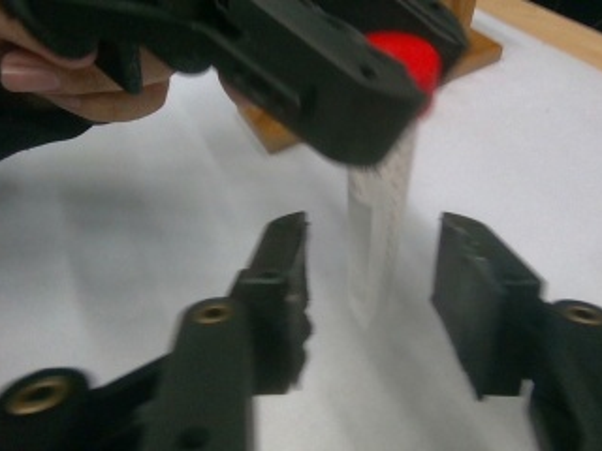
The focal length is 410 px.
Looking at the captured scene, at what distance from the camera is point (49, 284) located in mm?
262

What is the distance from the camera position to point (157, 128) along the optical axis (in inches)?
14.01

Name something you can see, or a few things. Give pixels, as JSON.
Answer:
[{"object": "test tube", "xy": [382, 217]}]

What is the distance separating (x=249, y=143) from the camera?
0.331 meters

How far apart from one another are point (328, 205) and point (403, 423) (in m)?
0.144

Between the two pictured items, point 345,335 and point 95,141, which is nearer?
point 345,335

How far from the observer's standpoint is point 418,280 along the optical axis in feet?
0.771

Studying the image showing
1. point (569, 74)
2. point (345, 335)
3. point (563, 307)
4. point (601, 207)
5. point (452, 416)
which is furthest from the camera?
point (569, 74)

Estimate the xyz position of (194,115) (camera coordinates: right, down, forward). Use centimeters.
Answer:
(-9.1, -9.6, 36.3)

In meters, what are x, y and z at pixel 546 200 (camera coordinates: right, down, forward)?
(0.165, -0.017, 0.261)

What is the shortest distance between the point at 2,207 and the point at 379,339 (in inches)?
11.14

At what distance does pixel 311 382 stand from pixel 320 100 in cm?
16.8

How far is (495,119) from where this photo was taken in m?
0.317

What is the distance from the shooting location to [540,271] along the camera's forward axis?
0.751 feet

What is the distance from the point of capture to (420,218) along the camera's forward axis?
0.264 metres

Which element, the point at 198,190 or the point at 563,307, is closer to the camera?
the point at 563,307

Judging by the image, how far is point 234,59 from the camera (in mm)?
76

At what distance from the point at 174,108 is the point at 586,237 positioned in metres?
0.336
